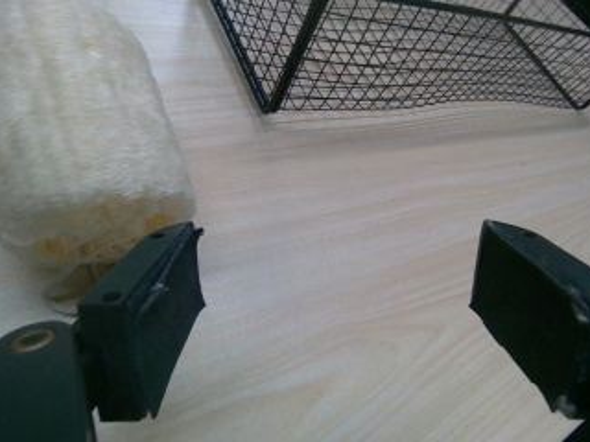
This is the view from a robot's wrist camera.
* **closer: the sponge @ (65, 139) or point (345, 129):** The sponge @ (65, 139).
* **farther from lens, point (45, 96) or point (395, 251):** Point (395, 251).
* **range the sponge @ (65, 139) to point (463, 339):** 19.5 cm.
